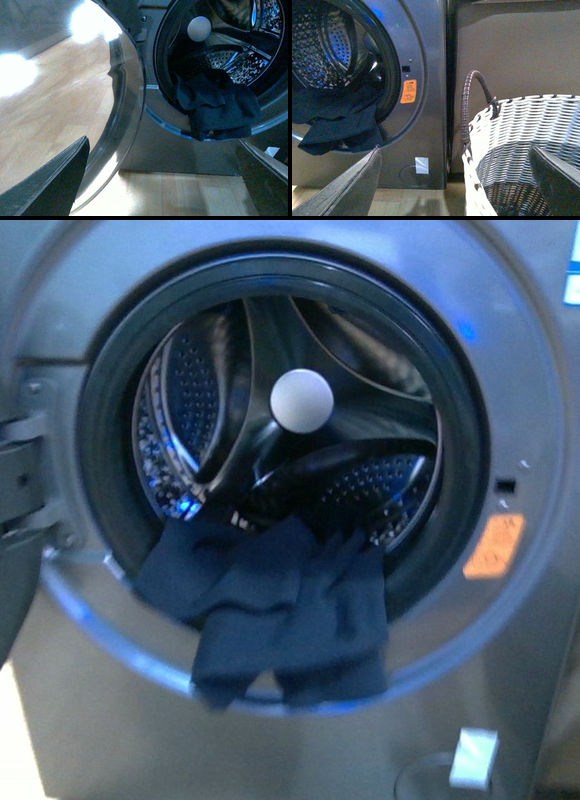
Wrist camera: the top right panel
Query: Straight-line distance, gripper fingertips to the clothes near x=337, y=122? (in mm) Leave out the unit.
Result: 438
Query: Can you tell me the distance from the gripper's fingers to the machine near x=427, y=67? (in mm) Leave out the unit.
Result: 276
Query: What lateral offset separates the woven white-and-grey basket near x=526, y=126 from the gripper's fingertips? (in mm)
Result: right by 170
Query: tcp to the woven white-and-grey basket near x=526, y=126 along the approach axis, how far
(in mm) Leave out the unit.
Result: 217
